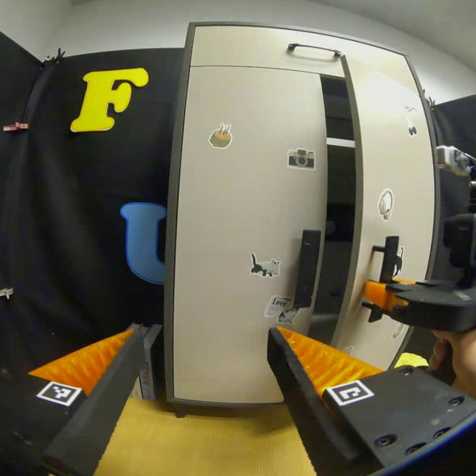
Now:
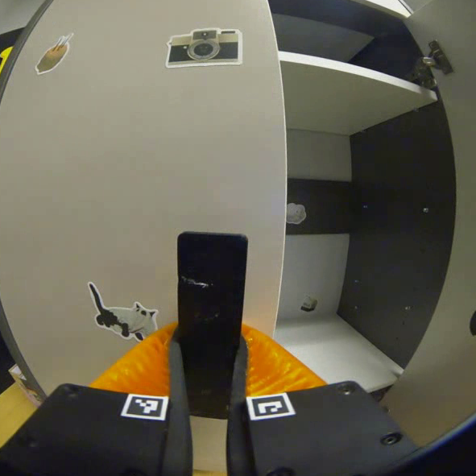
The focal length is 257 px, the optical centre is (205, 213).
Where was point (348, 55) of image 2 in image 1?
hidden
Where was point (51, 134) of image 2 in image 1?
[225, 184]
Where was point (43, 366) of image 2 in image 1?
[189, 315]
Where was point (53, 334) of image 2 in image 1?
[210, 289]
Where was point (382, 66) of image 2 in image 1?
hidden
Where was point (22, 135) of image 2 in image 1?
[205, 181]
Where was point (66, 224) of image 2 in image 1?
[234, 229]
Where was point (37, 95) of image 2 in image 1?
[211, 159]
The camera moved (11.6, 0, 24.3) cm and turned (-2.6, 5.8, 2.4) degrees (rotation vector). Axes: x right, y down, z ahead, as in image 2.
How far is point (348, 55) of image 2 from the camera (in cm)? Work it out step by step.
Match in image 1: hidden, so can't triangulate
Estimated depth ≈ 37.5 cm
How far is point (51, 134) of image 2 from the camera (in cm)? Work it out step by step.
Match in image 1: (225, 184)
Lens distortion: too large to triangulate
Estimated depth ≈ 17.7 cm
